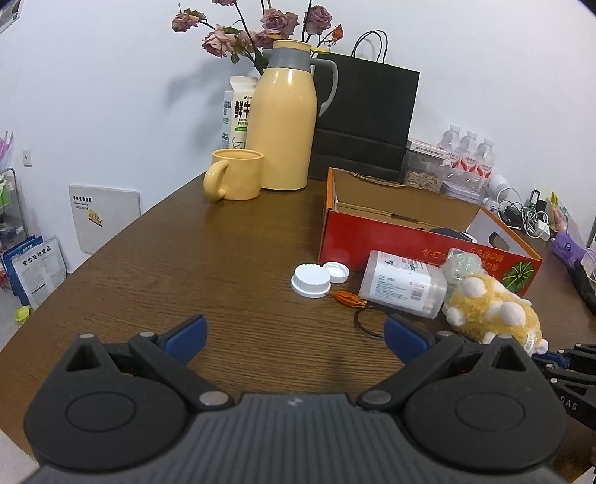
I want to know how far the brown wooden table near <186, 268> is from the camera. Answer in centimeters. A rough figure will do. 29 cm
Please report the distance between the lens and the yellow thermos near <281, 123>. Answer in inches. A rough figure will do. 19 in
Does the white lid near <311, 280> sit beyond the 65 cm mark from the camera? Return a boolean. false
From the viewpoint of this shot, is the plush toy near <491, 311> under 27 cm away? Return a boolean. true
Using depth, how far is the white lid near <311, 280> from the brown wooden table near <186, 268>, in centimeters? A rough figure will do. 14 cm
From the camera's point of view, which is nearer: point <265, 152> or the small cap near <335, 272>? the small cap near <335, 272>
